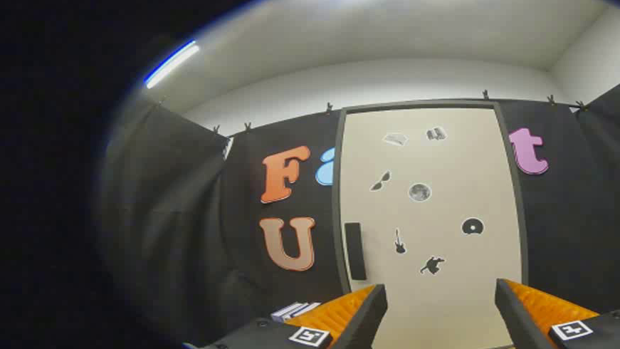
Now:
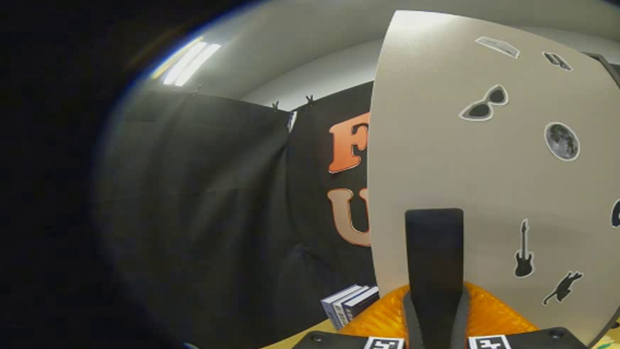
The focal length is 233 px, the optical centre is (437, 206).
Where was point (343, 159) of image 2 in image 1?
[275, 190]
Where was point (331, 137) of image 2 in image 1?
[264, 168]
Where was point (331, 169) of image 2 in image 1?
[263, 199]
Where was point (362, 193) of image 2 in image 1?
[293, 222]
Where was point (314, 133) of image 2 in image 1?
[248, 162]
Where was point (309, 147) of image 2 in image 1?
[243, 176]
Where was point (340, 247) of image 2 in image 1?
[273, 273]
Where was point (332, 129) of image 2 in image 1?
[266, 160]
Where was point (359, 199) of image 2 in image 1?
[289, 227]
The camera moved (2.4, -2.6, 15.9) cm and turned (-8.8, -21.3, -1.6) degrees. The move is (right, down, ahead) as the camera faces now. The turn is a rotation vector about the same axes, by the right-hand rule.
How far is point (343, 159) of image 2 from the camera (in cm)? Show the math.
Match in image 1: (275, 190)
Lens distortion: too large to triangulate
Estimated depth: about 96.0 cm
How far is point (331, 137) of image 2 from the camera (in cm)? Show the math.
Match in image 1: (264, 168)
Lens distortion: too large to triangulate
Estimated depth: about 99.7 cm
